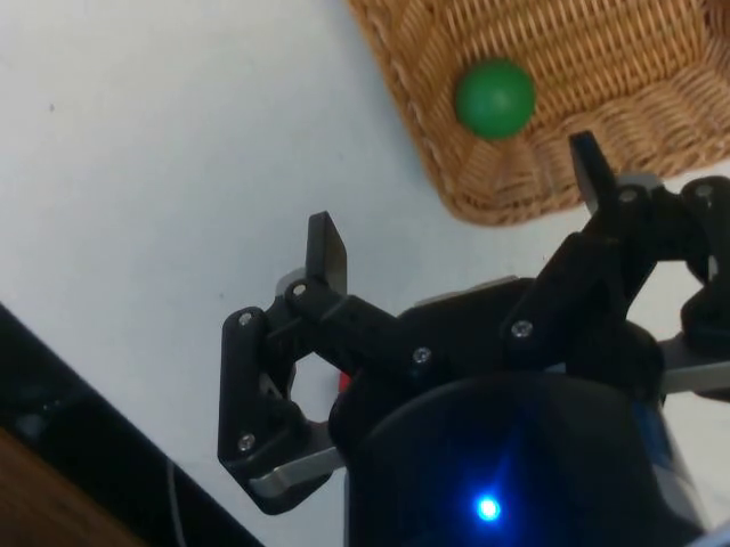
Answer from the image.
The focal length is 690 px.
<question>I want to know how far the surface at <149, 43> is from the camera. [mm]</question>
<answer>421mm.</answer>
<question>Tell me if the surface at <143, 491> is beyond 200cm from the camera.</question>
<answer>no</answer>
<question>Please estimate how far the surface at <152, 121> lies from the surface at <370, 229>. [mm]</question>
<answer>Roughly 165mm in a straight line.</answer>
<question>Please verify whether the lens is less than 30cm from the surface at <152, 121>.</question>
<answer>no</answer>
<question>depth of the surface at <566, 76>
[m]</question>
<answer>The surface at <566, 76> sits about 0.399m away.</answer>
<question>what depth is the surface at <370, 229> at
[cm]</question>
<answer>I'd say 50.4cm.</answer>
